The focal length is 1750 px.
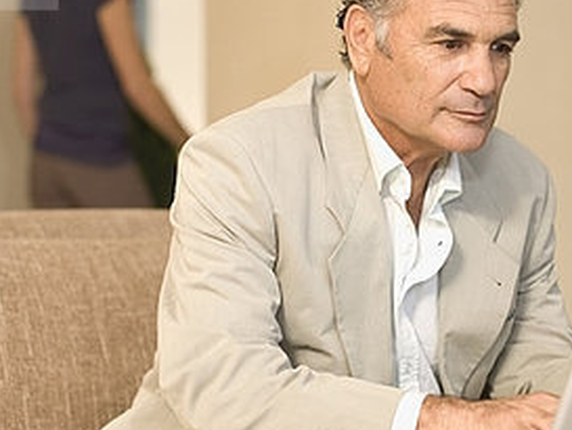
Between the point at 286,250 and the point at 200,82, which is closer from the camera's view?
the point at 286,250

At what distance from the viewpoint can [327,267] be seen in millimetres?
2405

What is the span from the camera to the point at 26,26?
4.51 metres

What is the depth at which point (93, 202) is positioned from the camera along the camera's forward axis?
183 inches

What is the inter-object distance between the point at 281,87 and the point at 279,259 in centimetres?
216

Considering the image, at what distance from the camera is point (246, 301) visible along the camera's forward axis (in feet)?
7.47

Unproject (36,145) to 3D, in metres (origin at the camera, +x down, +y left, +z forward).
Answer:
(-0.18, 0.64, 4.56)

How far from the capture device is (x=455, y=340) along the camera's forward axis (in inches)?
98.0

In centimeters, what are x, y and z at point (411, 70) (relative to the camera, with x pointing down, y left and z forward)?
(-20, -18, 245)

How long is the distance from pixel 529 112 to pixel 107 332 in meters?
1.63

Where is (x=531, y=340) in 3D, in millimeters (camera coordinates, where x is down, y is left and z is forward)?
(189, -370, 2629)

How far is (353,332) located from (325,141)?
282 mm

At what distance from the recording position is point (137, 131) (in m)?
5.15

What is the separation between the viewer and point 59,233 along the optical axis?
3.03m

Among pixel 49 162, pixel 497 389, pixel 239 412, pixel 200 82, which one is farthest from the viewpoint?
pixel 200 82

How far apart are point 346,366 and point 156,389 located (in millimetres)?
278

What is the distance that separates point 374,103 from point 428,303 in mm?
296

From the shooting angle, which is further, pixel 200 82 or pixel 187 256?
pixel 200 82

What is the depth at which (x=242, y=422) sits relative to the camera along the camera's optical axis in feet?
7.18

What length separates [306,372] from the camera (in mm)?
2224

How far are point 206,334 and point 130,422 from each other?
28 cm

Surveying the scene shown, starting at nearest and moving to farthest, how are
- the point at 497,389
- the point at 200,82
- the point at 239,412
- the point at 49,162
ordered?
the point at 239,412
the point at 497,389
the point at 49,162
the point at 200,82

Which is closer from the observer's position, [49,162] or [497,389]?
[497,389]
